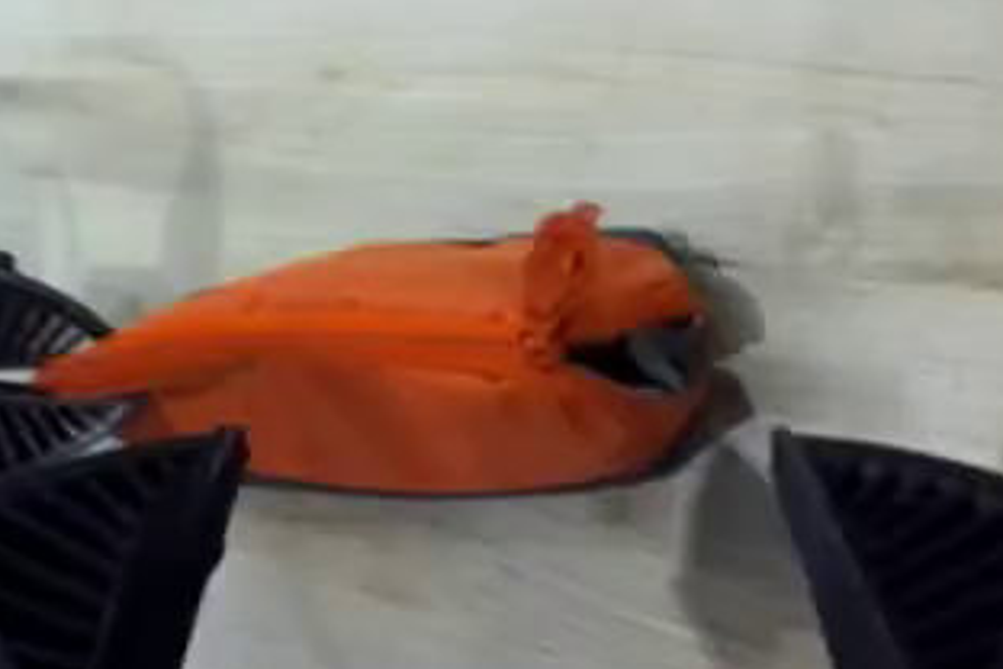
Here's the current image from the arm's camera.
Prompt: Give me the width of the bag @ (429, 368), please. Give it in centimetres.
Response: about 8.0 cm

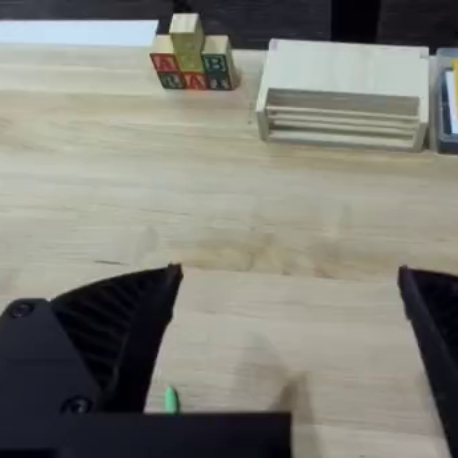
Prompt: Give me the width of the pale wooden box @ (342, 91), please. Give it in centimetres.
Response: about 11.9 cm

